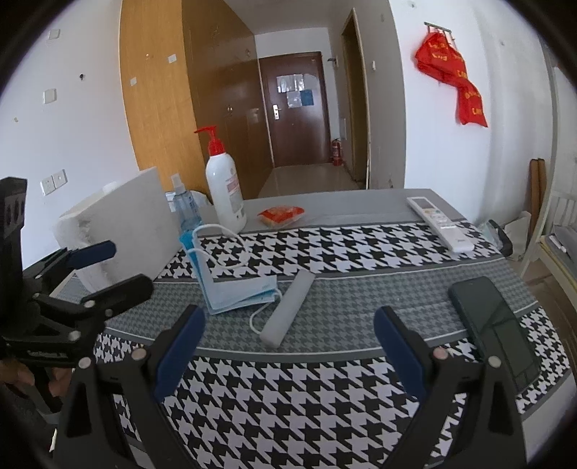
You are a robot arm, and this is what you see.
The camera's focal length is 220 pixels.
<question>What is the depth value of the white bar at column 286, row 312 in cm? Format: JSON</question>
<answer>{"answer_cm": 22.4}</answer>
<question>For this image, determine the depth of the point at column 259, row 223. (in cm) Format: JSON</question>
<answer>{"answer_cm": 42.2}</answer>
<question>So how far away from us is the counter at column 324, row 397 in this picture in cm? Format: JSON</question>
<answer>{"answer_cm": 15.2}</answer>
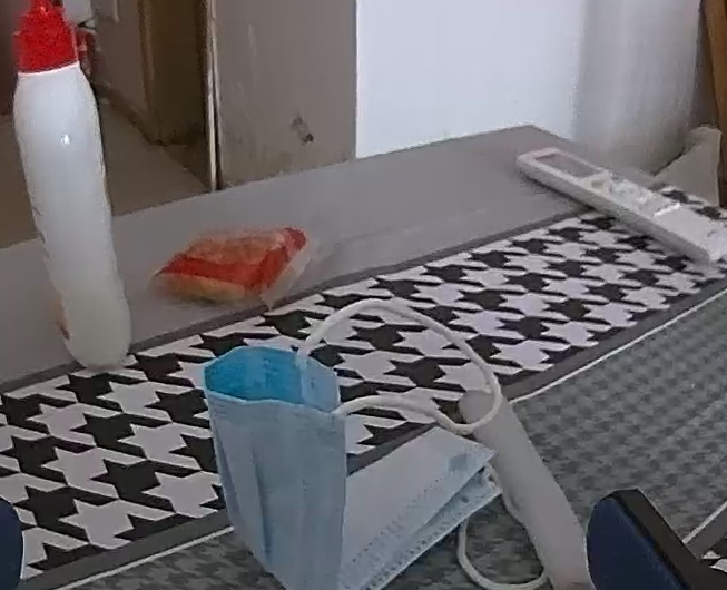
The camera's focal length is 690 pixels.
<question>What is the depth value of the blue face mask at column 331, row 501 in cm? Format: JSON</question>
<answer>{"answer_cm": 18.6}</answer>
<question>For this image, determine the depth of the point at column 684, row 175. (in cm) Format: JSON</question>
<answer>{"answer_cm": 191.1}</answer>
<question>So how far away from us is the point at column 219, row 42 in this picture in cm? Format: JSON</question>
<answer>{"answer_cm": 194.6}</answer>
